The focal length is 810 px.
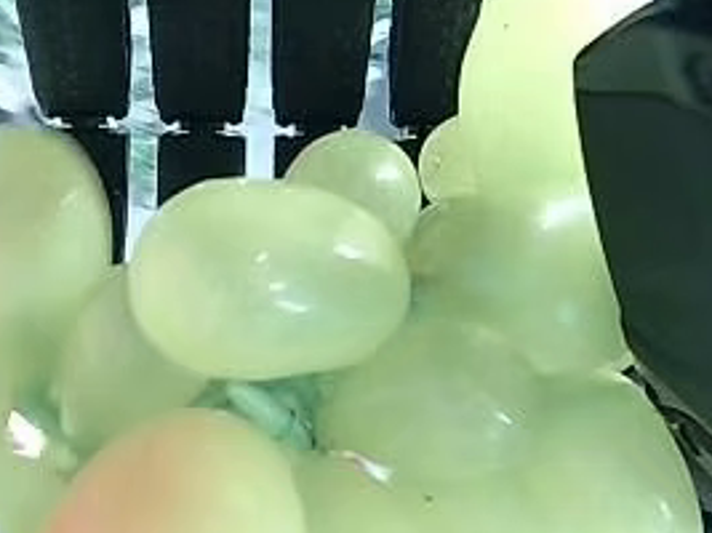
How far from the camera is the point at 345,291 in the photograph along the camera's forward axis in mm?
83

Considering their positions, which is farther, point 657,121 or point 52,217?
point 52,217

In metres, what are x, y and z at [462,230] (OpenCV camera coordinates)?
(0.012, -0.004, 0.094)

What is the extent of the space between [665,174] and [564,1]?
0.125ft

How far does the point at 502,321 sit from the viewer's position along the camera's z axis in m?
0.091

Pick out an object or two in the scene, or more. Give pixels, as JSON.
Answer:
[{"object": "grapes", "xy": [257, 459]}]

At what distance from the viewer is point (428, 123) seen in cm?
12.7

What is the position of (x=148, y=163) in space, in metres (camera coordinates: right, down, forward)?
(-0.035, -0.018, 0.133)

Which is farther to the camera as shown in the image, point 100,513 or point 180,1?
point 180,1

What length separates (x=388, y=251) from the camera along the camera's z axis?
87 mm

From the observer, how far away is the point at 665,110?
6.5 centimetres

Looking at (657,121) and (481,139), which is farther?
(481,139)

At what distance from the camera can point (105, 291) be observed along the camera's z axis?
0.298 ft

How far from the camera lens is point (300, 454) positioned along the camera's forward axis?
0.087 metres

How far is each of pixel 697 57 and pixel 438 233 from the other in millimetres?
40

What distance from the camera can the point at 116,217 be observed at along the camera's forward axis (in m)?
0.111

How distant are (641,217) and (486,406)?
0.083ft

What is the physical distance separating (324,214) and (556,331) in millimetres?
28
